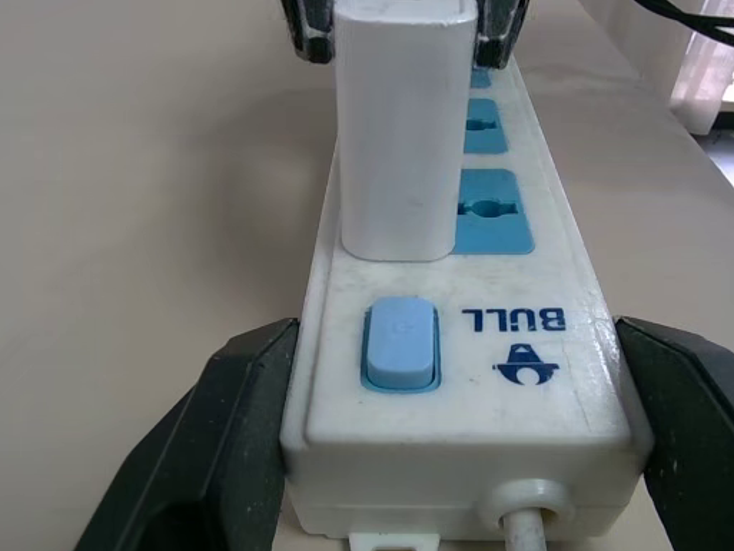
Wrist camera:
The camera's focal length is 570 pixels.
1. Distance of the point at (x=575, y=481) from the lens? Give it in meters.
0.085 m
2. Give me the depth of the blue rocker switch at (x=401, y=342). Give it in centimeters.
9.0 cm
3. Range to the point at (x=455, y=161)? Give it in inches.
3.8 in
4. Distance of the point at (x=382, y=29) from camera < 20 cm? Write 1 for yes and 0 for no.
1
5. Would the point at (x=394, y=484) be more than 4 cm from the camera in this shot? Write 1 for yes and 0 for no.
1
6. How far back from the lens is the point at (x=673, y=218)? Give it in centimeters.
17.3 cm
